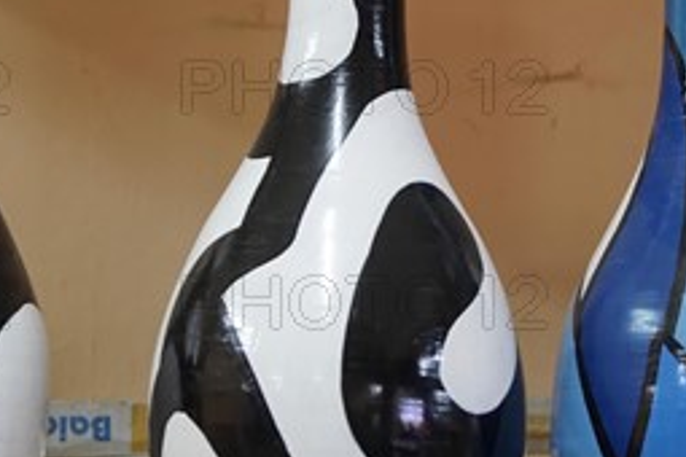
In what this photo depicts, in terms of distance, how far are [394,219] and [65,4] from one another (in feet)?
1.11

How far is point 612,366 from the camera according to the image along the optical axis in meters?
0.63

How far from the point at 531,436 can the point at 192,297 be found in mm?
287

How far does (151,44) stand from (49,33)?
0.04 meters

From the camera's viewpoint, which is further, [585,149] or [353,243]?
[585,149]

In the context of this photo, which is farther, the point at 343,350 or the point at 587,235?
the point at 587,235

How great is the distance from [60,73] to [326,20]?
0.96 feet

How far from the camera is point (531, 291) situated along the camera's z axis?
2.99 feet

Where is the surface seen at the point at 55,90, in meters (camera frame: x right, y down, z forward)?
(-0.12, -0.06, 0.93)

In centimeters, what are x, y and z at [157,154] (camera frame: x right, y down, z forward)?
(-8, -3, 93)

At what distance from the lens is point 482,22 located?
92cm

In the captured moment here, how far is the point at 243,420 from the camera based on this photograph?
0.61 m

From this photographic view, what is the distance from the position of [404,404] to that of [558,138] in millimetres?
325

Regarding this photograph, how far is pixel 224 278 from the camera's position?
0.63m

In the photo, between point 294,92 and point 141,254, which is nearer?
point 294,92

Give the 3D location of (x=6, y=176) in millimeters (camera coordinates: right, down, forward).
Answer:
(-145, -23, 931)

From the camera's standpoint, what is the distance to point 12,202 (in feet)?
3.05

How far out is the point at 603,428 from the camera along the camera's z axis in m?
0.63

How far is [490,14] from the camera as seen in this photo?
920mm

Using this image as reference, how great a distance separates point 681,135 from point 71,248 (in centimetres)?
35

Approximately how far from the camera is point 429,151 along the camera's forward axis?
67 centimetres
